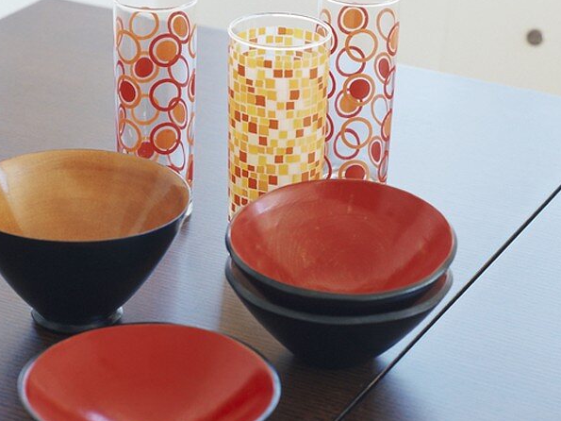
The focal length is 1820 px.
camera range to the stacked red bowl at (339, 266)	101.6 centimeters
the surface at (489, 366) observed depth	97.9 centimeters
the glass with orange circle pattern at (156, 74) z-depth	109.2 centimeters
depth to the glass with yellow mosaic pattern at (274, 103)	104.7 centimeters
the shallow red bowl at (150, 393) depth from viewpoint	90.1 centimeters
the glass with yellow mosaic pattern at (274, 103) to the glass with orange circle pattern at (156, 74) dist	8.8 centimeters
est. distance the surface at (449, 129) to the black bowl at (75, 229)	35.7 centimeters
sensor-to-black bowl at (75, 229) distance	103.2 centimeters
